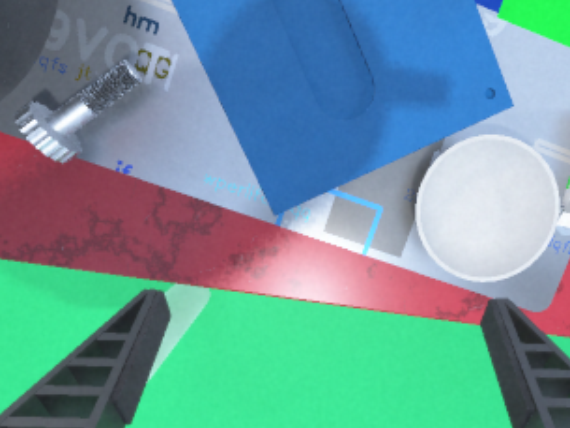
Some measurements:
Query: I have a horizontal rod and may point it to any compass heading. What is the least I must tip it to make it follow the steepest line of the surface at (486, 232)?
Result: 1°
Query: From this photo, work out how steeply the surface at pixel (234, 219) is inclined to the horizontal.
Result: 2°
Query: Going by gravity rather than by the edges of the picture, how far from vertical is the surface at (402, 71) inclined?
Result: 90°
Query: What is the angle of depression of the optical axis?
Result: 85°
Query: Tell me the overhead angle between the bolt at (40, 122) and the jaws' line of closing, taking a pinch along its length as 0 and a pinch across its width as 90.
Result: 37°
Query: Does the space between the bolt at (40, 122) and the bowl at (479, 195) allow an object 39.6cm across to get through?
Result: nope
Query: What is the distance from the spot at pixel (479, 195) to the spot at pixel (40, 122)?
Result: 28.2cm
